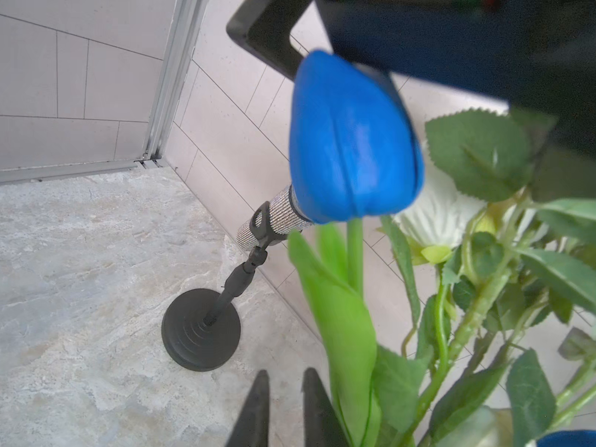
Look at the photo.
Checking: how far is pixel (x=11, y=140) from my camera right now in cm? Depth: 37.0 cm.
From this vantage point, how far off is pixel (x=221, y=387) in cm? It's roughly 33.3 cm from the lens.
Determine whether pixel (x=292, y=397) is located at a distance greater than 30 cm from the camera. Yes.
